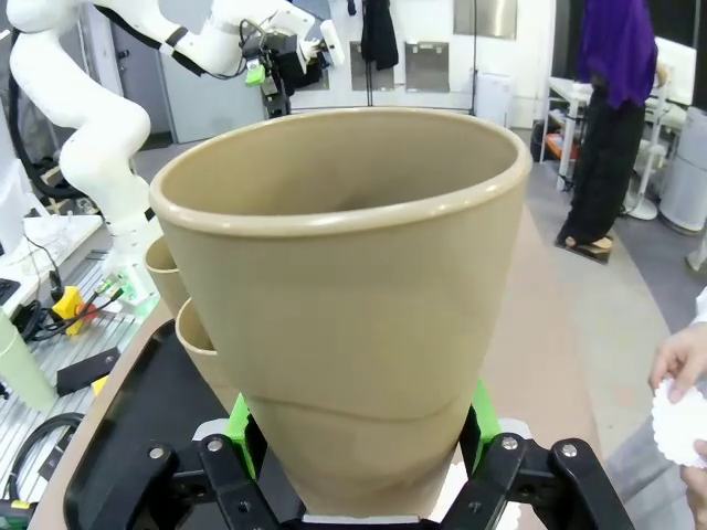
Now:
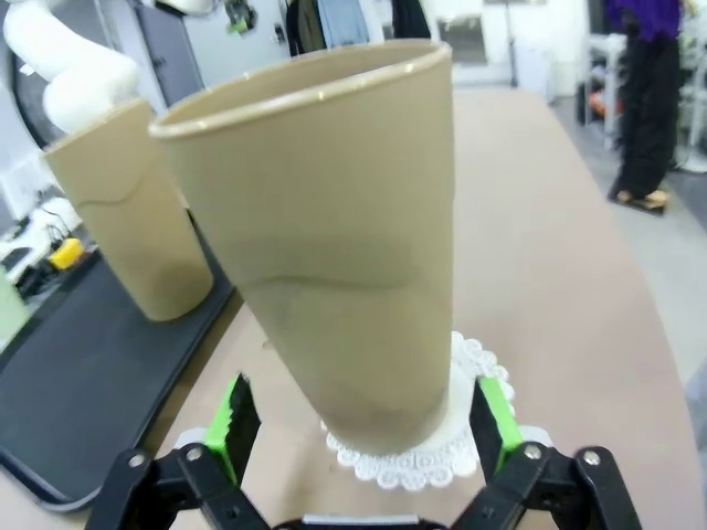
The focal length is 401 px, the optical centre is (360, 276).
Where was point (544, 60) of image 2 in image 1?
[505, 93]
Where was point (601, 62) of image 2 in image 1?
[561, 105]
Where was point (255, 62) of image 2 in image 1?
hidden
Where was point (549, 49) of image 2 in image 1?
[511, 83]
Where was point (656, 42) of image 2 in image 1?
[622, 110]
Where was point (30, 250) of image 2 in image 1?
[16, 284]
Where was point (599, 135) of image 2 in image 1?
[552, 174]
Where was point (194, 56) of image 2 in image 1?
[160, 53]
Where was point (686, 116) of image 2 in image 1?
[638, 164]
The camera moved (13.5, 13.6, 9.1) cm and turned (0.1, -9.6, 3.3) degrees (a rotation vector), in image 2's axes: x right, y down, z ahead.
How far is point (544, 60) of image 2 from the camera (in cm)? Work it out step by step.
Match in image 1: (505, 93)
Lens distortion: too large to triangulate
Depth by eye: about 286.4 cm
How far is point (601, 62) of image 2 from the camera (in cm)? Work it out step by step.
Match in image 1: (561, 105)
Lens distortion: too large to triangulate
Depth by eye: about 226.1 cm
